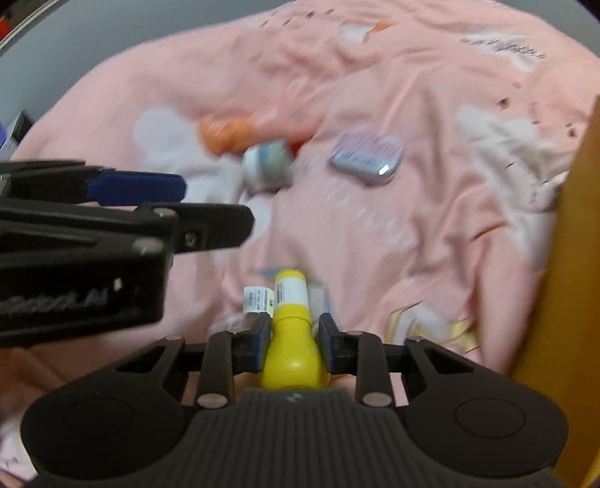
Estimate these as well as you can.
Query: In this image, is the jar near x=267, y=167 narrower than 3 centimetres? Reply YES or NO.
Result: NO
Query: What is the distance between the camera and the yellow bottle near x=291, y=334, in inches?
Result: 4.6 inches
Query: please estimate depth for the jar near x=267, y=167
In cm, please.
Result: 21.9 centimetres
